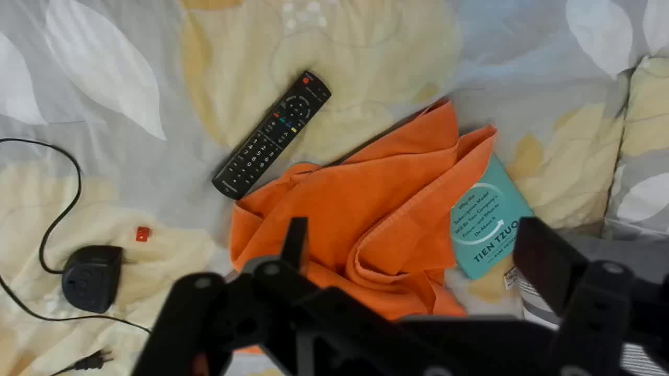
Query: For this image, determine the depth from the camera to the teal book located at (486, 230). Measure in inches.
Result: approximately 26 inches
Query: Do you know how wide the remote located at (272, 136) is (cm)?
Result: approximately 5 centimetres
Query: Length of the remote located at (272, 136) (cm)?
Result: approximately 21 centimetres
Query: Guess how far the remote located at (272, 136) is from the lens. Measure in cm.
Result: approximately 53 centimetres
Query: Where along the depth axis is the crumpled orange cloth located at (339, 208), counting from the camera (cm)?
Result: approximately 57 centimetres
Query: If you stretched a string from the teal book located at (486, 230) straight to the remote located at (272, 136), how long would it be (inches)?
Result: approximately 15 inches
